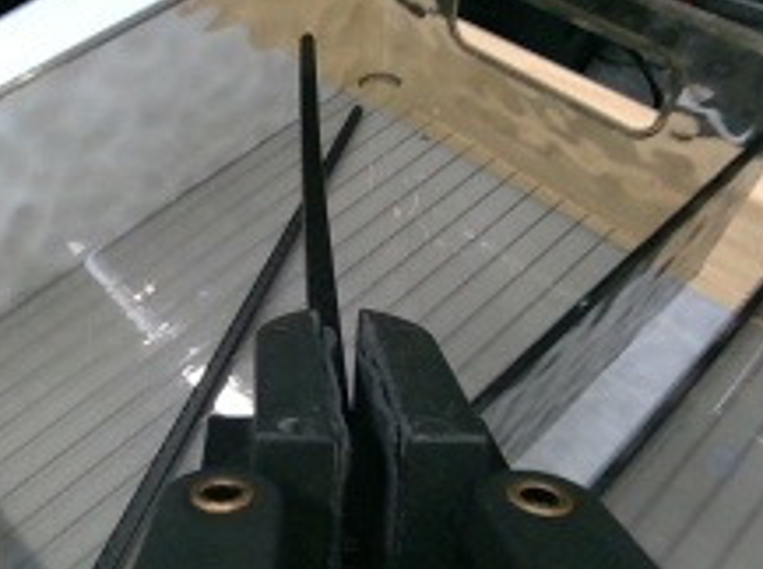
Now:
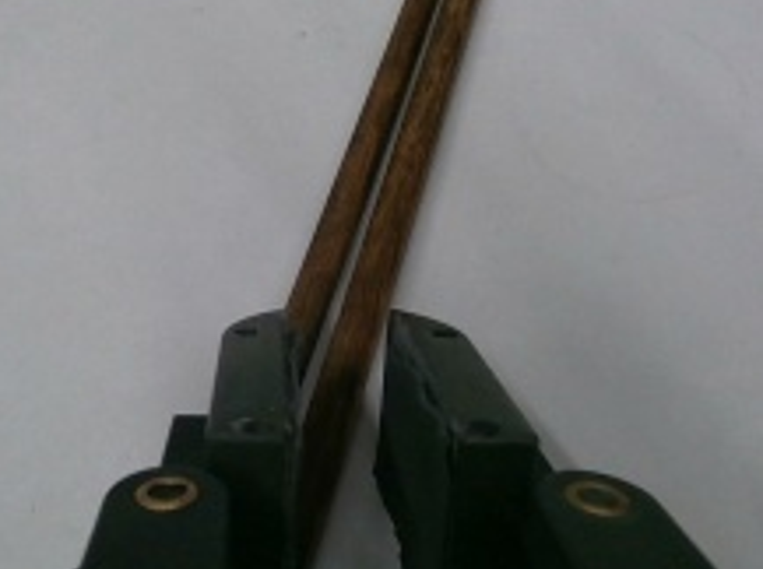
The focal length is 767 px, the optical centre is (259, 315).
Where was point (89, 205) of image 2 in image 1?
out of view
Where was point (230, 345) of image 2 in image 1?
on the gripper
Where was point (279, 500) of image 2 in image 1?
on the gripper
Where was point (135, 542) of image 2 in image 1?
on the gripper
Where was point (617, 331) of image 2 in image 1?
out of view
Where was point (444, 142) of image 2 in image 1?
out of view
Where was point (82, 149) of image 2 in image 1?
out of view
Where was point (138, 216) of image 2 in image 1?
out of view
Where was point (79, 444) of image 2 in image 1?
out of view
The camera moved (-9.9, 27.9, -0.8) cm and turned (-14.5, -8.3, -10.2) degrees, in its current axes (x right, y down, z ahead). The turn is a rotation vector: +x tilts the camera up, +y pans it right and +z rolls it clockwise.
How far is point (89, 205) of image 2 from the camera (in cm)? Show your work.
Same point in image 1: out of view, so can't triangulate
Depth ≈ 13.7 cm
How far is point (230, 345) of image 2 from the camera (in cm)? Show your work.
Same point in image 1: it moves with the camera, so can't triangulate
Depth ≈ 8.9 cm
